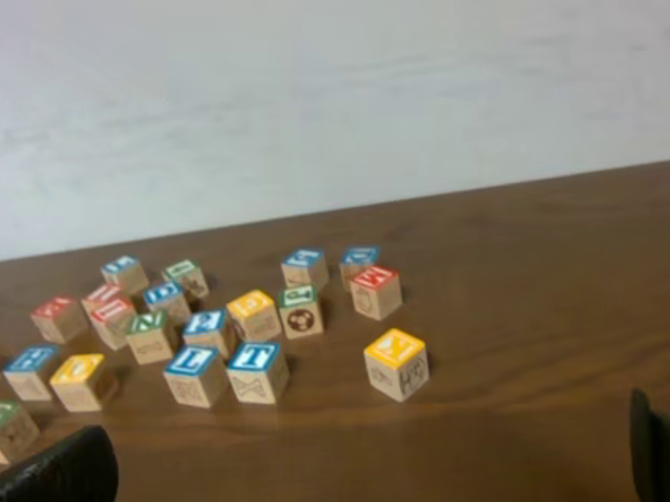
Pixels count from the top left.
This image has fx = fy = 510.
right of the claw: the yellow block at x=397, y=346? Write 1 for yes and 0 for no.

1

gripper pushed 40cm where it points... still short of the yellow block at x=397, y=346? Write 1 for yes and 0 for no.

0

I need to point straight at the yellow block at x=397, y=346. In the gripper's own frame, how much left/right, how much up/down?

right: 2.0cm, down: 10.5cm

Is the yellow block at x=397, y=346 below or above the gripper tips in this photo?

above

